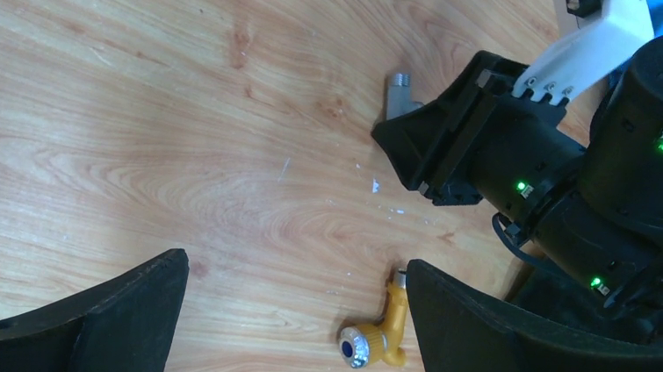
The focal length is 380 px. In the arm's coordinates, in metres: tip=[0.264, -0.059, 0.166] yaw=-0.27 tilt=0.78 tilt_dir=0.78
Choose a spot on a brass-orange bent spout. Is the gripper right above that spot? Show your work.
Brass-orange bent spout: at (369, 342)
Where the gripper would land: (208, 197)
Gap right in the picture ~ 0.136 m
Gap up in the picture ~ -0.139 m
Picture right, in the arm's axes = (cos(yaw), sin(yaw)) = (cos(-0.27), sin(-0.27)) = (0.964, -0.267)
Picture up, in the arm's axes = (-sin(yaw), cos(yaw)) = (0.267, 0.964)
Move = gap right * picture right + gap up * picture up = 0.136 * (0.964, -0.267) + (-0.139) * (0.267, 0.964) = (0.094, -0.170) m
Goal = tip + move = (0.264, -0.059) + (0.094, -0.170) = (0.358, -0.229) m
Length of the move = sqrt(0.094**2 + (-0.170)**2) = 0.194 m
Lined up (within 0.02 m)? 0.194 >= 0.02, so no
